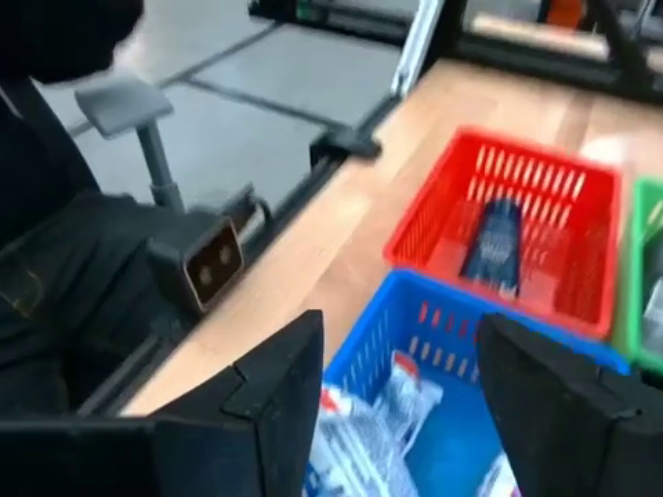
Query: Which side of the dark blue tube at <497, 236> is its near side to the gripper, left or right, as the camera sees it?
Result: Left
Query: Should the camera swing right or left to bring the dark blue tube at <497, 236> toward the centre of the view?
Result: Right
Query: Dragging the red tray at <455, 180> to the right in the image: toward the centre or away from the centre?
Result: Away from the centre
